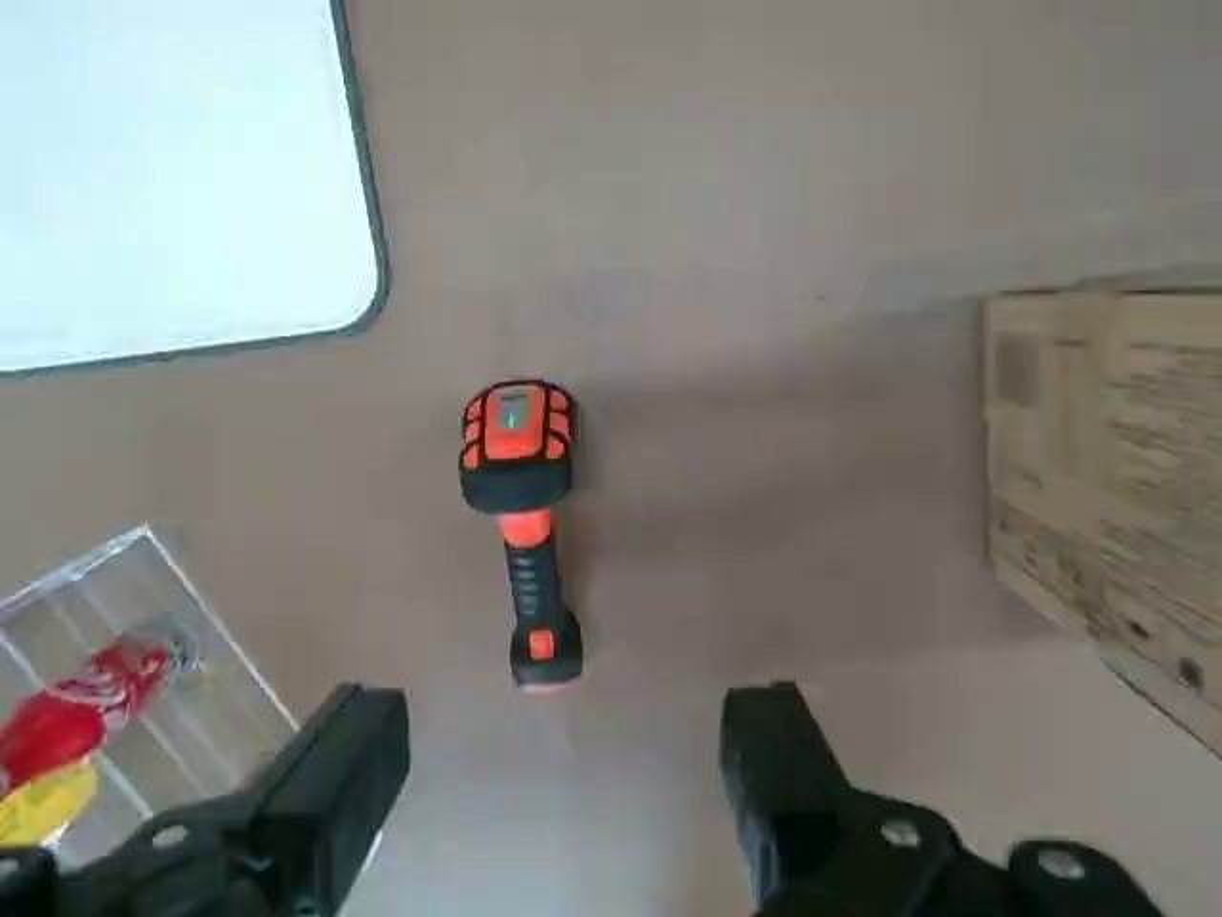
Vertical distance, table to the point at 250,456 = 0.0 cm
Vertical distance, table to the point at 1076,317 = 10.9 cm
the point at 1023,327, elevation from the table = 5.4 cm
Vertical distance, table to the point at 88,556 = 0.0 cm
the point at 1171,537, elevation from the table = 18.6 cm
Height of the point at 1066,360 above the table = 10.1 cm
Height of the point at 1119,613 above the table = 15.1 cm
